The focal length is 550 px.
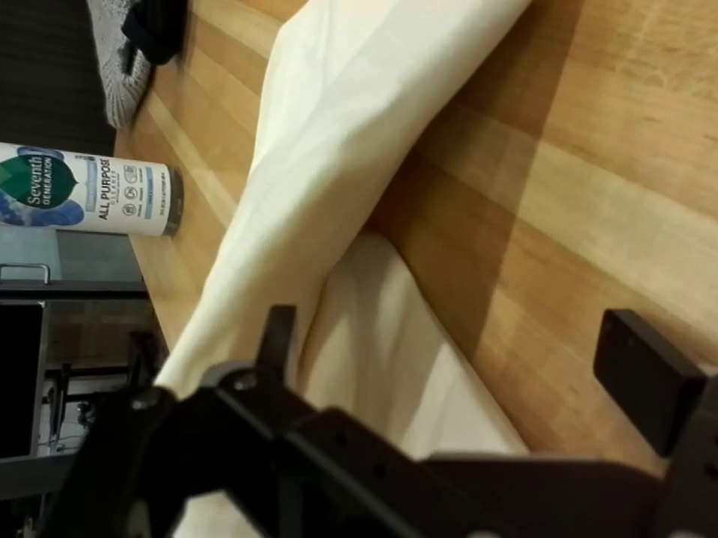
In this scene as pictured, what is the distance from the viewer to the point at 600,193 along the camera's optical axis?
0.172 meters

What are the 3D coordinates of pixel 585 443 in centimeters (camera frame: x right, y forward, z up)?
(7.1, 17.3, -5.5)

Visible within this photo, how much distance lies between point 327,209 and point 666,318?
0.117m

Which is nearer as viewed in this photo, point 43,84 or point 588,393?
point 588,393

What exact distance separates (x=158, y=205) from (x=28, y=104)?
2.023ft

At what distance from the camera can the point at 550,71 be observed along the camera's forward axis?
187 millimetres

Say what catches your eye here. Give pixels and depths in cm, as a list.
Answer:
- cloth [333,172]: 20.1 cm

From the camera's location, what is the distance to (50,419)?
12.595 ft

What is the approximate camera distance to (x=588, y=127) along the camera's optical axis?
0.176 m

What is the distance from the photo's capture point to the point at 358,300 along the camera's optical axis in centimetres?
24.1

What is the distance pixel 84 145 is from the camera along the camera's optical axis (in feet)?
3.286

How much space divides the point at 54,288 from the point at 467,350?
11.202 feet

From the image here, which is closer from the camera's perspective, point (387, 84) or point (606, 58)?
point (606, 58)

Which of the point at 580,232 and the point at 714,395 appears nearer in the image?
the point at 714,395

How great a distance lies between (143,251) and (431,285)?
1.668 ft

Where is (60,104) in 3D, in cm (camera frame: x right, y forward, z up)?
(-52.6, 95.6, 28.9)

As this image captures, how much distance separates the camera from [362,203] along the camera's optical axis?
216 mm

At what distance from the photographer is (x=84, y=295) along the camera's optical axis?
10.604 feet
